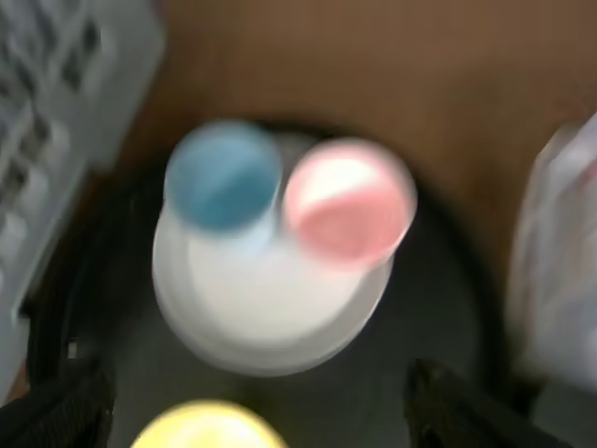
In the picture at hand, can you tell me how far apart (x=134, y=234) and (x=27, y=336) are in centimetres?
12.3

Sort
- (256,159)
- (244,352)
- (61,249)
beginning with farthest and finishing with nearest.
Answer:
(61,249) > (244,352) > (256,159)

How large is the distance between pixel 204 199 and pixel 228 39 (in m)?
0.22

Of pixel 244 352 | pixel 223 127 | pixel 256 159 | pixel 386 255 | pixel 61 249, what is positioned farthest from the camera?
pixel 223 127

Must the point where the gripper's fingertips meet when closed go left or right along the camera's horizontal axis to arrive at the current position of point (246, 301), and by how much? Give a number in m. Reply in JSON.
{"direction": "left", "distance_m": 0.032}

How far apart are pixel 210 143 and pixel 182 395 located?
0.19 m

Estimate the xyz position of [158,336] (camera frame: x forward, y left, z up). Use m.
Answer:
(0.321, 0.115, -0.092)

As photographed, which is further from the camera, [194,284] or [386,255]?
[194,284]

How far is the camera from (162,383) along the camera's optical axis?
1.015ft

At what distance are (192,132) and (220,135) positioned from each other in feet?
0.41

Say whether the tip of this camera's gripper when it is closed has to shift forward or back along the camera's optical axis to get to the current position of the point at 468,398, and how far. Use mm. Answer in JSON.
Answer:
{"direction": "back", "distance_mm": 22}

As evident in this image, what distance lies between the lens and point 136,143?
38.0 cm

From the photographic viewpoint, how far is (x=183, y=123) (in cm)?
38.5

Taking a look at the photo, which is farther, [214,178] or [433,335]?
[433,335]

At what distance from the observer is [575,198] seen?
0.27 metres

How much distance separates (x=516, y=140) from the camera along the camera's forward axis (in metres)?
0.36

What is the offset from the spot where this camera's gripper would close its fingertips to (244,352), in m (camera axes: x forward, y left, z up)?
(0.212, 0.032, -0.064)

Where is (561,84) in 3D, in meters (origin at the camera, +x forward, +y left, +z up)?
(0.379, -0.231, 0.124)

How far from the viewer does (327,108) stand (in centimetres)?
38.3

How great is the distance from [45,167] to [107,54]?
0.377 ft

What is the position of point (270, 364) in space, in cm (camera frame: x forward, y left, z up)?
(29.7, 2.1, -10.3)

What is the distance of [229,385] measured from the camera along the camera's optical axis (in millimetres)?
307

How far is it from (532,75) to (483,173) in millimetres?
110

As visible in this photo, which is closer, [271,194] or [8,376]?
[271,194]

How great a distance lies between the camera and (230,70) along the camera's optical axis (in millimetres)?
402

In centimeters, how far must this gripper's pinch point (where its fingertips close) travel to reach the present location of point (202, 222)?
17.9

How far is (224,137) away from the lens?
0.27 meters
